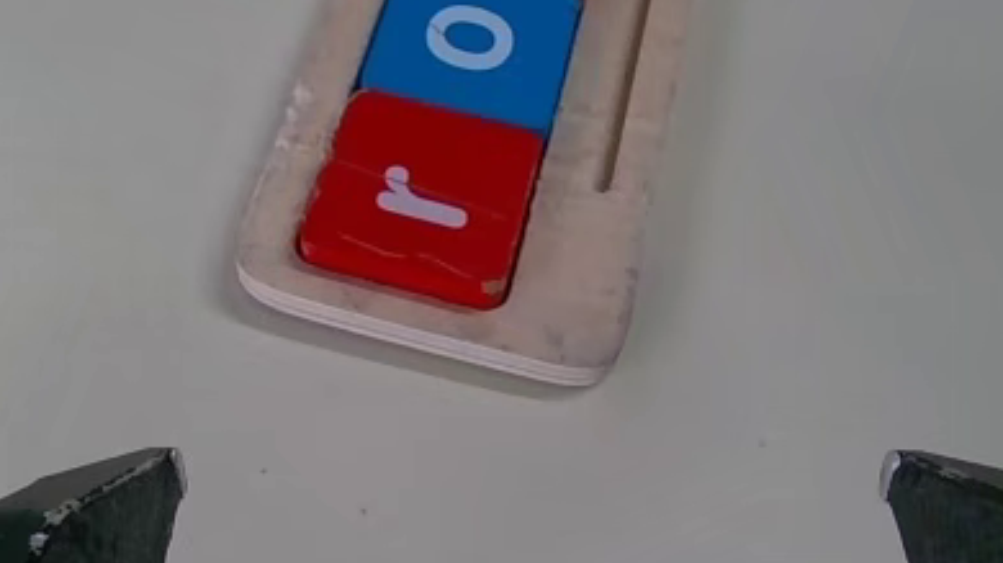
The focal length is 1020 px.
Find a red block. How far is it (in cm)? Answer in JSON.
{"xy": [420, 201], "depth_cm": 15.1}
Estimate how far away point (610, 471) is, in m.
0.14
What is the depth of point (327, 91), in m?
0.16
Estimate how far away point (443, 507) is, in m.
0.14
